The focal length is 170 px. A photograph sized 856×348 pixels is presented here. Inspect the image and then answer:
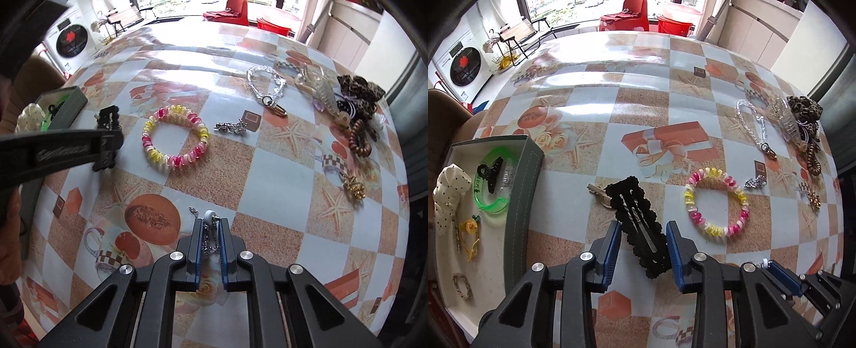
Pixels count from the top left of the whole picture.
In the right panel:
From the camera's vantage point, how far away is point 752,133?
18.1cm

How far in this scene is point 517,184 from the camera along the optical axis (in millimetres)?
114

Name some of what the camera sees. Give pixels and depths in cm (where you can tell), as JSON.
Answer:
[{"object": "green bangle", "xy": [497, 206]}, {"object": "dotted scrunchie", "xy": [447, 192]}, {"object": "green-sided jewelry tray", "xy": [521, 192], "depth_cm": 12.1}, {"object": "gold brooch", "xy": [815, 200]}, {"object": "brown spiral tie", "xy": [812, 160]}, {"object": "small silver charm", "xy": [755, 183], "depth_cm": 15.7}]

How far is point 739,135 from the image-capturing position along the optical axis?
17.8 centimetres

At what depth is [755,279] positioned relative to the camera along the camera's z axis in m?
0.05

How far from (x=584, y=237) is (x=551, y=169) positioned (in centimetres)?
7.8

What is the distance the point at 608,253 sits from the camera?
0.267 ft

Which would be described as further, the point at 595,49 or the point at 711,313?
the point at 595,49

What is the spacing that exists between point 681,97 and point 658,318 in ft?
0.82

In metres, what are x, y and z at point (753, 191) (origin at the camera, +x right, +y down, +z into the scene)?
(0.123, 0.010, 0.156)

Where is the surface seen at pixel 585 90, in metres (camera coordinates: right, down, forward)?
(-0.079, -0.125, 0.188)

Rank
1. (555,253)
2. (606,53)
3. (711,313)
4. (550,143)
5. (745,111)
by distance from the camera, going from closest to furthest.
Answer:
1. (711,313)
2. (555,253)
3. (550,143)
4. (745,111)
5. (606,53)

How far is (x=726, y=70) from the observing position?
219mm

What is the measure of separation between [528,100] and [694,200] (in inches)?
10.48

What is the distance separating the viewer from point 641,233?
0.12 meters

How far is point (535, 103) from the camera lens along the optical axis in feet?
0.59

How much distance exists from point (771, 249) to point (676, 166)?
147mm
